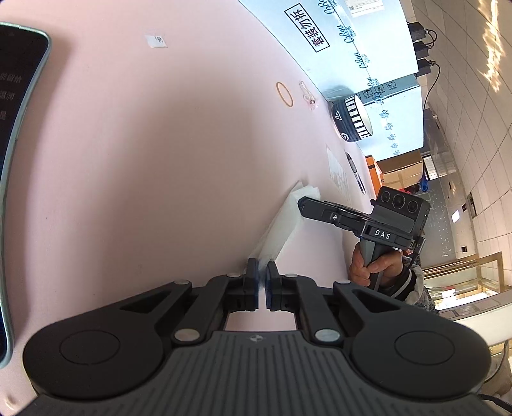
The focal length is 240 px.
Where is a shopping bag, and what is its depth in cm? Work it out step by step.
Location: (282, 224)
Edge pixels: (273, 218), (293, 232)
Size in the image = sqrt((293 - 273)^2 + (232 - 218)^2) = 24 px
Physical size ≈ 2.3 cm
Distance = focal length * physical size / size in the image = 240 * 2.3 / 24 = 23.0 cm
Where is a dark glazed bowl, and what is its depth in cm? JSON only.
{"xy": [352, 120], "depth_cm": 51.1}
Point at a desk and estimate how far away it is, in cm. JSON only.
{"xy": [160, 144], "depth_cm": 13.2}
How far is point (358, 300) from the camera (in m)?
0.079
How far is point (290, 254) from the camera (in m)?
0.222
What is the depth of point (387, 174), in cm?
117.7
